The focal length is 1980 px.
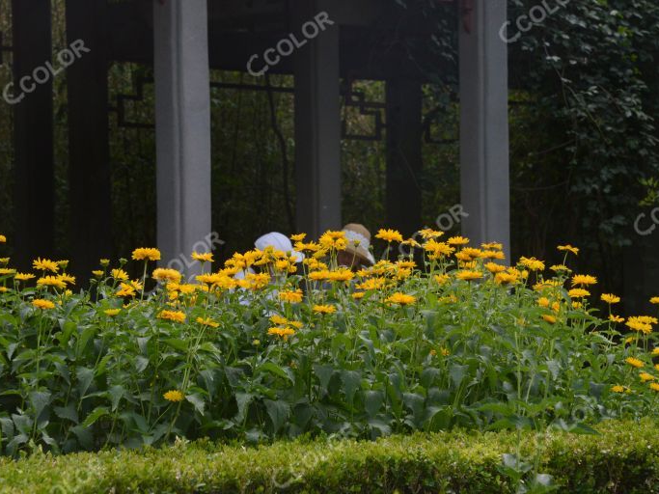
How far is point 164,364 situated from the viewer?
6297mm

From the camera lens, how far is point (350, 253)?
11.1m

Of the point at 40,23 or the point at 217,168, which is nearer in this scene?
the point at 40,23

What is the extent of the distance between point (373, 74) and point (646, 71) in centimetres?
297

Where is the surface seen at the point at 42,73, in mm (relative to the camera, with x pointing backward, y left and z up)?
(-14250, 2060, 1245)

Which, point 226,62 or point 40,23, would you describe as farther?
point 226,62

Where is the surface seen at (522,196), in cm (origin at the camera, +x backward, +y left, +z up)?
(-2014, -196, 51)

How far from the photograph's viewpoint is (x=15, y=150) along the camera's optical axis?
593 inches

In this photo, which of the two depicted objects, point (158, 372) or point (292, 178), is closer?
point (158, 372)

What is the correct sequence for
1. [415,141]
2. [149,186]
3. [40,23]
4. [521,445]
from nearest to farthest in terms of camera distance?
[521,445]
[40,23]
[415,141]
[149,186]

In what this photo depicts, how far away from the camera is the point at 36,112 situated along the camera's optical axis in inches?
590

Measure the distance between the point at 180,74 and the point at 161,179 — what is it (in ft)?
2.00

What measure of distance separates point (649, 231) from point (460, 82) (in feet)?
16.2

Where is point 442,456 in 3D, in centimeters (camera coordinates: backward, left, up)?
(-584, -33, -62)

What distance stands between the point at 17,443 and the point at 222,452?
625mm

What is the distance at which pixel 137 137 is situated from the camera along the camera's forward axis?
2420 centimetres

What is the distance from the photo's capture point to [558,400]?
20.8 feet

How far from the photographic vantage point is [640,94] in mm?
17906

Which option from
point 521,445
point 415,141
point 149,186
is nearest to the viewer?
point 521,445

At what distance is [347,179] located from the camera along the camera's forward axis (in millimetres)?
28609

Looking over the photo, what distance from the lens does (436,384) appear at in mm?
6758

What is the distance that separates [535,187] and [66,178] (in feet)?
25.2

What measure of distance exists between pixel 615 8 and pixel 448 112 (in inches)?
69.7
